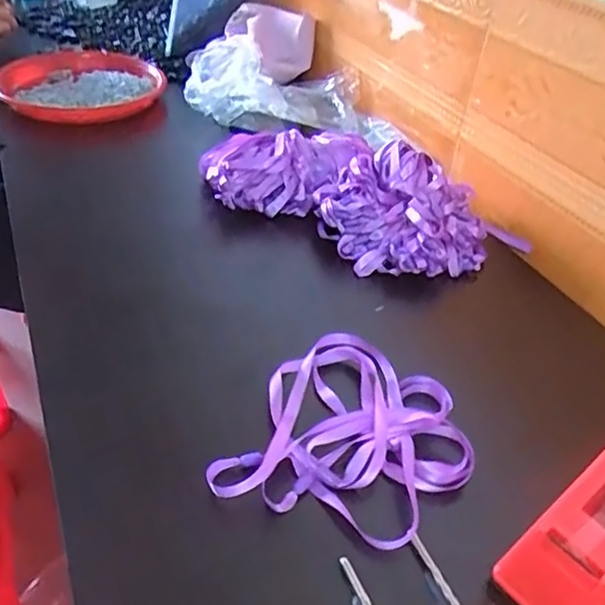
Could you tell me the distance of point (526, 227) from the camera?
70.7 centimetres

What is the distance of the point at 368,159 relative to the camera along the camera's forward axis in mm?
669

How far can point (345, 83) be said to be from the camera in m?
0.908

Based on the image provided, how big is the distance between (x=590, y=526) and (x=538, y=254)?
1.406 feet

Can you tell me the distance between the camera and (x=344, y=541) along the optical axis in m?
0.390

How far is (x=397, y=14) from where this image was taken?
126.0cm

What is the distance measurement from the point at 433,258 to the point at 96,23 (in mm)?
900

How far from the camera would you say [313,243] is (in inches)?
27.16

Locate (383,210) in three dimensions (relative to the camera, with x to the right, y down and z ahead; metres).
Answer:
(0.085, -0.097, 0.637)

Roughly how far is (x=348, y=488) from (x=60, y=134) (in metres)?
0.733

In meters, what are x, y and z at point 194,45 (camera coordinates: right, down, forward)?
(-0.182, -0.433, 1.020)

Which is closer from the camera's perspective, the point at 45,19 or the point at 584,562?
the point at 584,562

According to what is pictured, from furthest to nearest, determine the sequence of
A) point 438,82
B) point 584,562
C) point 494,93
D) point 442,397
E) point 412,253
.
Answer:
point 438,82 → point 494,93 → point 412,253 → point 442,397 → point 584,562

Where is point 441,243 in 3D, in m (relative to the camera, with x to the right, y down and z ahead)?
(0.140, -0.060, 0.611)

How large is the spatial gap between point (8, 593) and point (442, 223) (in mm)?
952

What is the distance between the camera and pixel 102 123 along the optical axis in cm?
88.7

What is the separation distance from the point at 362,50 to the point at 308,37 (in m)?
0.096

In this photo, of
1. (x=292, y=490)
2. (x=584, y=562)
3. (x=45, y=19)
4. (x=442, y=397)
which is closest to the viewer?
(x=584, y=562)

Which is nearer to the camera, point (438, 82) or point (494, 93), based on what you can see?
point (494, 93)

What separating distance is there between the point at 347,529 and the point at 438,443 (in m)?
0.103

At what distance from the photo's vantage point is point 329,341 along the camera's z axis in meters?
0.519

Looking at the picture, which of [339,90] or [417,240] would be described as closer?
[417,240]

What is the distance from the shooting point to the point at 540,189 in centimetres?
67.8
